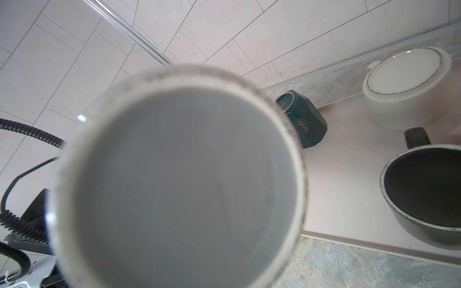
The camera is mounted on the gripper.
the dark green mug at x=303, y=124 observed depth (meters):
0.336
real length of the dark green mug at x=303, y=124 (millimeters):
132
